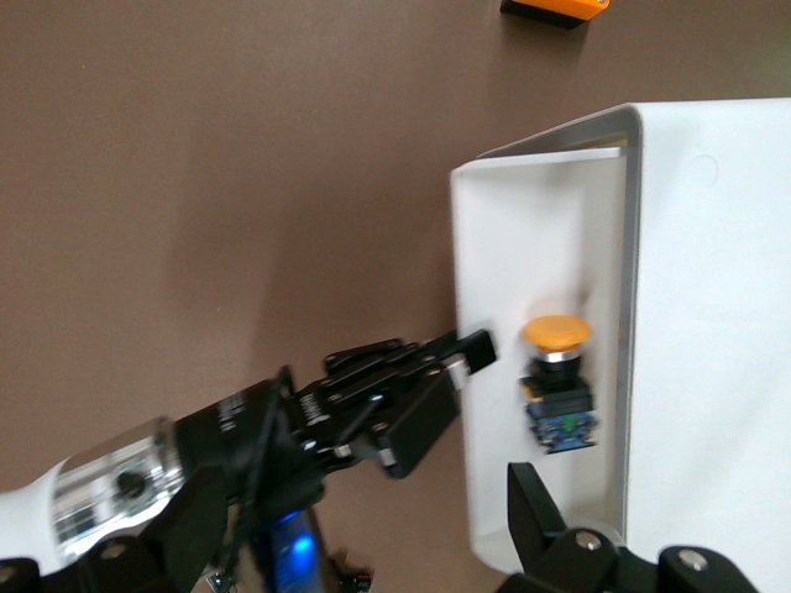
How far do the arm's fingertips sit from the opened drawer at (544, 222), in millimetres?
~181 mm.
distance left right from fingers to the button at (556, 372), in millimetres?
Right by 108 mm.
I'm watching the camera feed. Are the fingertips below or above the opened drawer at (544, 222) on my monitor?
Below.
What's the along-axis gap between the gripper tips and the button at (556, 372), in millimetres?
~125 mm.
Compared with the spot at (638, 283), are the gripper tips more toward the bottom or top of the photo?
Bottom.
